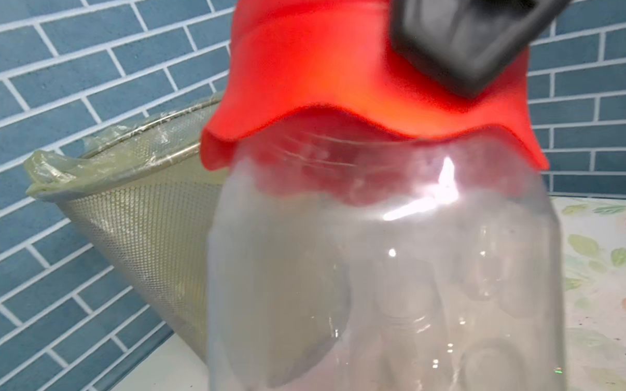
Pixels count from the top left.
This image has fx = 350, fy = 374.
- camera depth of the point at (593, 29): 46.3 cm
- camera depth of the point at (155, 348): 62.1 cm
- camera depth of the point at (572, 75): 50.2 cm
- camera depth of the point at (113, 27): 58.4 cm
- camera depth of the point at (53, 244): 53.8 cm
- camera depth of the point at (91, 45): 56.7 cm
